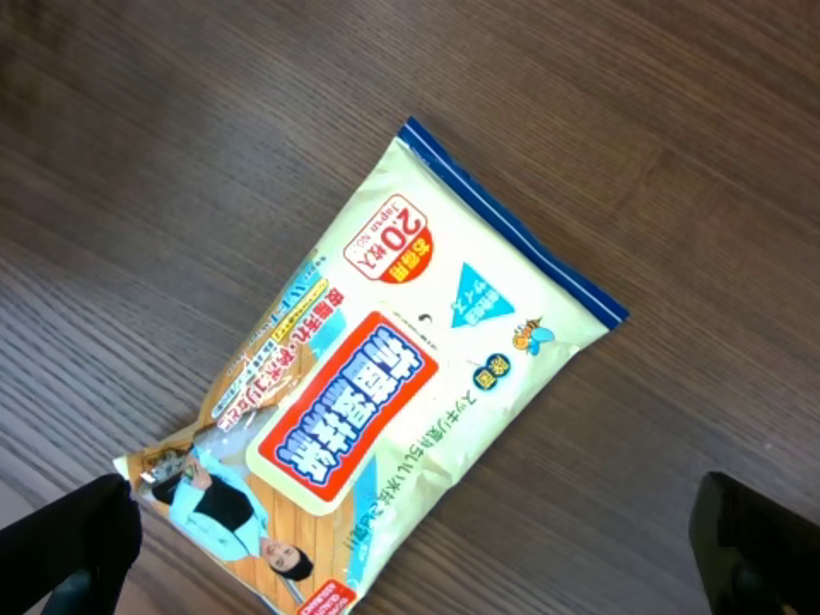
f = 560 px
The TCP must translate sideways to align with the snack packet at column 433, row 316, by 0.8cm right.
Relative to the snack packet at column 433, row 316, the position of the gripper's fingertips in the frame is lower.
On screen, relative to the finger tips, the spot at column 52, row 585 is lower.
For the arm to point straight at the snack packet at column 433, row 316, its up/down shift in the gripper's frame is 4.3cm down.
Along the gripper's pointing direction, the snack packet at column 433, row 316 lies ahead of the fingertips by 15.6cm.
